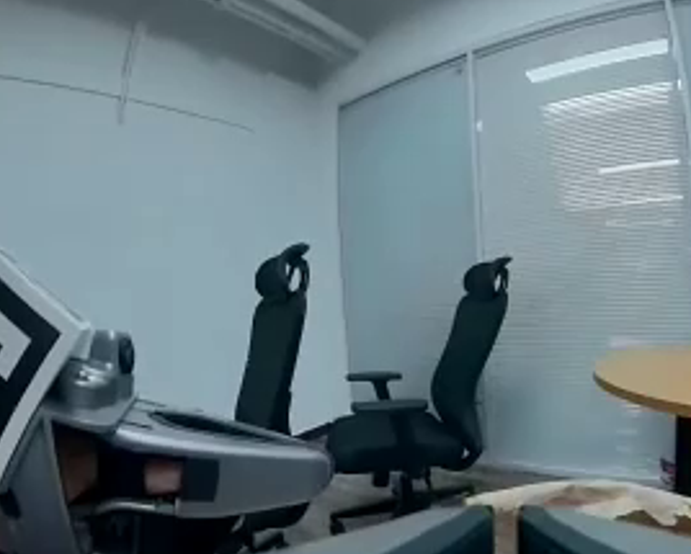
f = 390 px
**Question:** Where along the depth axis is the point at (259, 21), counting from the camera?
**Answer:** 2.41 m

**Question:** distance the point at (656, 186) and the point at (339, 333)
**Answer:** 2.19 m

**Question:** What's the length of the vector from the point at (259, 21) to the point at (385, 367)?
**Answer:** 2.34 m

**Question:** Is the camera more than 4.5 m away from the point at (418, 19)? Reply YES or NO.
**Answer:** NO

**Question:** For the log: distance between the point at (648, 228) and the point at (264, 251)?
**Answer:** 2.22 m

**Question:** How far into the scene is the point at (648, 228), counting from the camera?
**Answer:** 1.30 m

